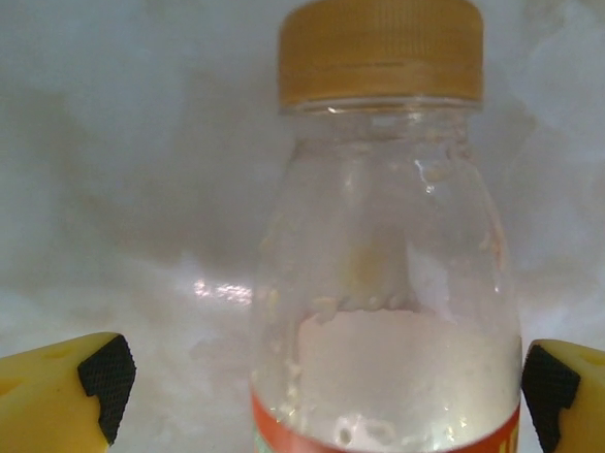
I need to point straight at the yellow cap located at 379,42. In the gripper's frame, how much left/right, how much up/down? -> 11 mm to the right; 66 mm up
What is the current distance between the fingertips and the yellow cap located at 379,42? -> 70 mm
